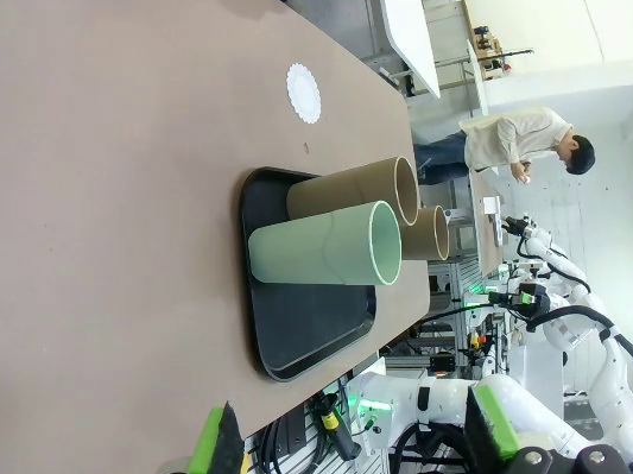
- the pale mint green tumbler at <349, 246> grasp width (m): 0.071
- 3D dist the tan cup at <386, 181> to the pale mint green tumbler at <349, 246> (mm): 115
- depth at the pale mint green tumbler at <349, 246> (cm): 40.8
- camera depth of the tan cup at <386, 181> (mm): 486
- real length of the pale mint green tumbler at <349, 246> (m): 0.170
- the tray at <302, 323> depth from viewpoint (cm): 57.2
